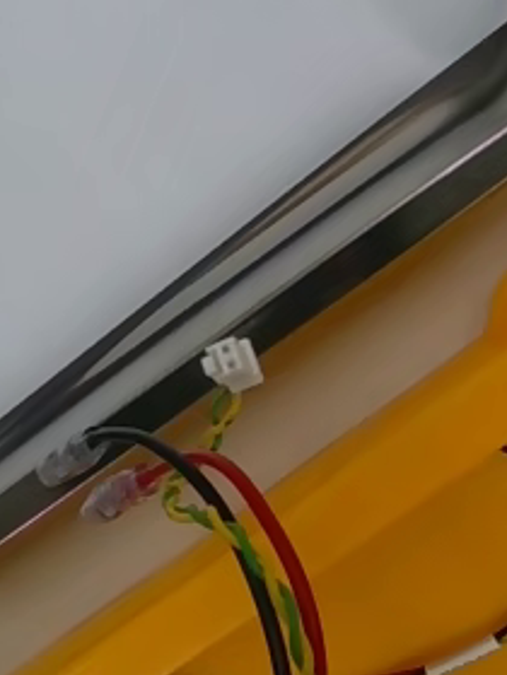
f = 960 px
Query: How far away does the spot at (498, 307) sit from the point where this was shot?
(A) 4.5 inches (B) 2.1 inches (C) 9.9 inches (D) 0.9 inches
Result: (C)
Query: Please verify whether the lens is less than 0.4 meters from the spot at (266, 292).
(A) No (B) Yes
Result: (B)
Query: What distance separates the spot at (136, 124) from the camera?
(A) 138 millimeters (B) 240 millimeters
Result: (B)
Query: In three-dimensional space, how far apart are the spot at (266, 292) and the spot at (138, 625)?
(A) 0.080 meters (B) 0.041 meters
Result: (A)
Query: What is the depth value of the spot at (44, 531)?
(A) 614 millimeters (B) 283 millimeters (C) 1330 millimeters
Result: (B)
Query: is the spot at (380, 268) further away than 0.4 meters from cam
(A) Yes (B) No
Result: (B)
